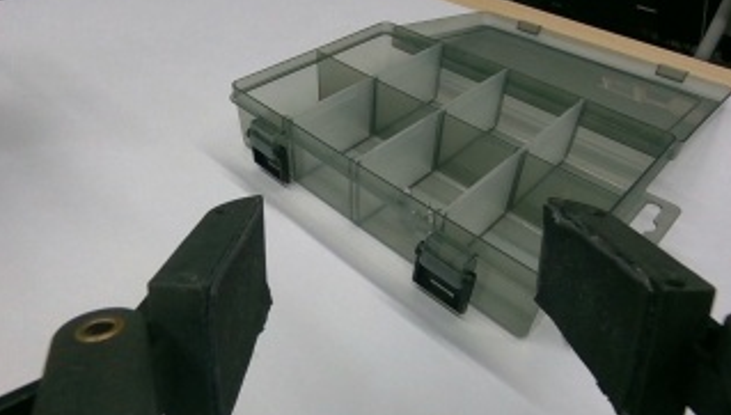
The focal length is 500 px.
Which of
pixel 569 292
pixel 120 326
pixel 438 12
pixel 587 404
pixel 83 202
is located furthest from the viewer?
pixel 438 12

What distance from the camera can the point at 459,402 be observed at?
0.612ft

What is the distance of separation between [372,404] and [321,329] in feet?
0.125

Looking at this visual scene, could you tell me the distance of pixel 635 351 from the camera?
0.071m

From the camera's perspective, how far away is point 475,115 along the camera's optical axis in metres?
0.290

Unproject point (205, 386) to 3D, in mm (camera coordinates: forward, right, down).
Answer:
(70, -23, 25)

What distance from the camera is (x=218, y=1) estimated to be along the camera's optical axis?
18.45 inches

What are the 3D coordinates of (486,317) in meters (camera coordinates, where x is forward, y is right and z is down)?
(0.214, 0.052, 0.047)

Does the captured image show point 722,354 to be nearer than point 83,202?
Yes

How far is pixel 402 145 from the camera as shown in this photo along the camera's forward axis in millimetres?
245

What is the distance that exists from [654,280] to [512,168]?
169 mm

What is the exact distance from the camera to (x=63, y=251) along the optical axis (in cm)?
23.5

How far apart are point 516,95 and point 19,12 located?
436 millimetres

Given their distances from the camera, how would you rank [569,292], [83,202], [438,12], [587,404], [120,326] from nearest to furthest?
[120,326] → [569,292] → [587,404] → [83,202] → [438,12]

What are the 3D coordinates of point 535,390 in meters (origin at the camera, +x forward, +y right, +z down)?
(0.191, 0.065, 0.070)

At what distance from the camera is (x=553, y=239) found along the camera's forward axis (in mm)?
94

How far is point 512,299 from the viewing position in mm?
194

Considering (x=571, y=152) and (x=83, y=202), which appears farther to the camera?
(x=571, y=152)

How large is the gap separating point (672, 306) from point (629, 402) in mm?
17

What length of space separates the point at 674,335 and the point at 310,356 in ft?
0.495

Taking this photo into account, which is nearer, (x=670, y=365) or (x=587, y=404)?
(x=670, y=365)

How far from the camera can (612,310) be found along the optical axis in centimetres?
7.6

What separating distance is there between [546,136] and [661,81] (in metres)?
0.172
